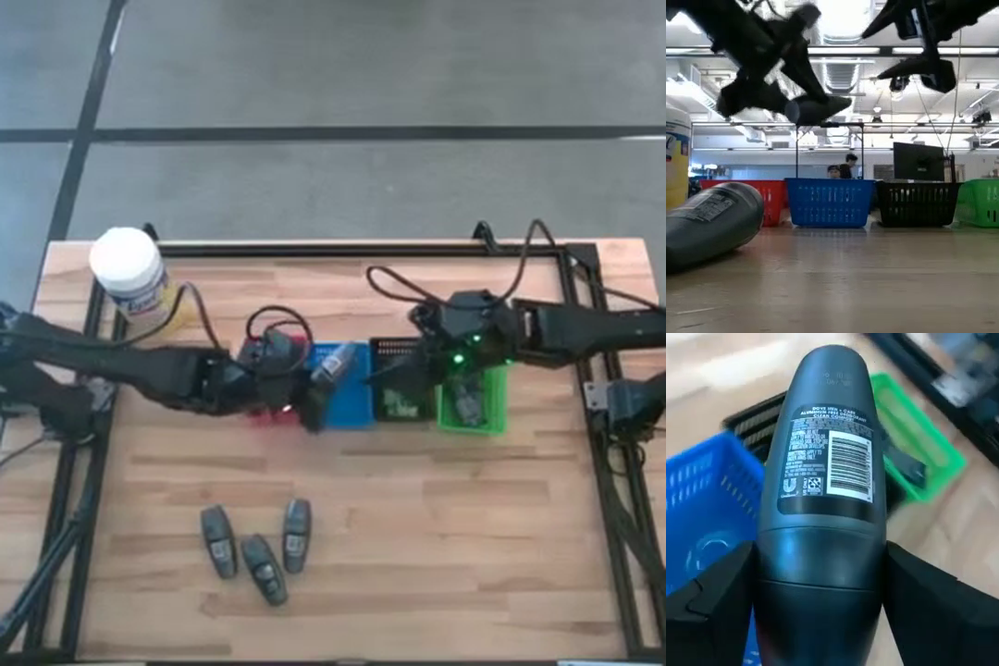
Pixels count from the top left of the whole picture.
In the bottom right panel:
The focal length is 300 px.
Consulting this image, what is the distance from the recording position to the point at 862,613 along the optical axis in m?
0.087

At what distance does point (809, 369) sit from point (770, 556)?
69 millimetres

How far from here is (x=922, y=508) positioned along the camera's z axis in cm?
39.3

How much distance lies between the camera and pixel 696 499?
9.63 inches

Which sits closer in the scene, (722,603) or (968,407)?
(722,603)

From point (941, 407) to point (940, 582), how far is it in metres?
0.498

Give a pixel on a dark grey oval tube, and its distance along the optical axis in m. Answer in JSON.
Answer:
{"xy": [823, 471], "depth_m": 0.092}

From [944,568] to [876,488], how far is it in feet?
0.975

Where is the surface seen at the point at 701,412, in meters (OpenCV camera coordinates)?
(-0.138, -0.093, 0.300)

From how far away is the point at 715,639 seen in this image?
59 mm

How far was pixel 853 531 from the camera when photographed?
3.50 inches

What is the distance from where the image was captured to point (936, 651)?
72mm

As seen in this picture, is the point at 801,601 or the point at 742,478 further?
the point at 742,478

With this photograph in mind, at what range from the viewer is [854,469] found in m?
0.095

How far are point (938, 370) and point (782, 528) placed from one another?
536mm

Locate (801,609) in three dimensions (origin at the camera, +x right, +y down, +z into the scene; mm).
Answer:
(-9, 30, 82)

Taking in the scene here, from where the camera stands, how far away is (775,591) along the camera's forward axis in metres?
0.085

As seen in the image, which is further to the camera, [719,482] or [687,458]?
[719,482]
